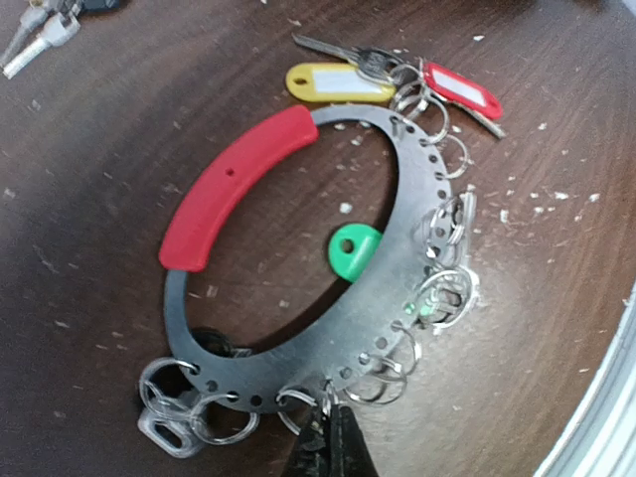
(1) depth from camera for the surface at (x=271, y=236)
a) 7.0 centimeters b) 12.2 centimeters
Solution: b
(2) depth from camera for the surface at (x=86, y=124)
a) 23.9 centimeters b) 49.1 centimeters c) 11.6 centimeters
Solution: c
(3) depth from camera for the surface at (x=471, y=233)
a) 7.6 centimeters b) 23.7 centimeters c) 13.4 centimeters
Solution: c
(4) depth from camera for the surface at (x=353, y=66)
a) 13.8 centimeters b) 8.0 centimeters c) 41.5 centimeters d) 23.9 centimeters
Solution: a
